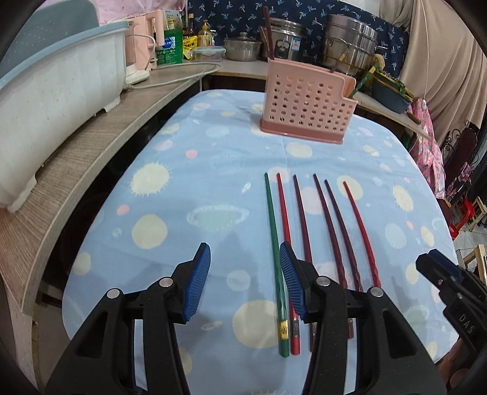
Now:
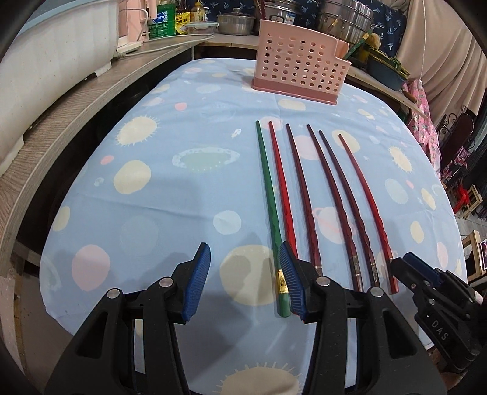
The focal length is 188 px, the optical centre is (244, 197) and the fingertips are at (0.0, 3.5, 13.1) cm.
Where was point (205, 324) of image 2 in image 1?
[214, 360]
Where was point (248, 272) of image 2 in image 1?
[255, 322]
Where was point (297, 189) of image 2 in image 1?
[300, 246]
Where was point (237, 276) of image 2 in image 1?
[245, 325]
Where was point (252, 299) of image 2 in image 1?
[258, 343]
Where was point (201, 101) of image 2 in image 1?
[211, 147]
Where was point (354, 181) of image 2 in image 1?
[354, 231]
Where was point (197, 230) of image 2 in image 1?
[212, 287]
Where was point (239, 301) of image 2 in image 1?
[246, 344]
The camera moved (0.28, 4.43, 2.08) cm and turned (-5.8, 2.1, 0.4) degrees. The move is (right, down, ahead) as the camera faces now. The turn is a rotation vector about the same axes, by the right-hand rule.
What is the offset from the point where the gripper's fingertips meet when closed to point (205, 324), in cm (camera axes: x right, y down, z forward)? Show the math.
Same point in image 1: (214, 360)
Lens distortion: too large to triangulate
Estimated depth ≈ 11.3 cm
Right of the camera ≈ -2.9 cm
Down from the camera ≈ 9.4 cm
Offset = (right, down, depth) - fingertips = (-2.9, 9.4, 11.3) - (0.0, 3.5, 13.1) = (-2.9, 5.9, -1.8) cm
Would closing now pinch that exact spot? no
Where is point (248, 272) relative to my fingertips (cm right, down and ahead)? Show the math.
Same point in image 1: (255, 322)
Lens distortion: too large to triangulate
Estimated depth ≈ 14.0 cm
Right of the camera ≈ 0.3 cm
Down from the camera ≈ 5.9 cm
Offset = (right, down, depth) - fingertips = (0.3, 5.9, 14.0) - (0.0, 3.5, 13.1) = (0.3, 2.4, 0.9) cm
Would closing now pinch that exact spot? no
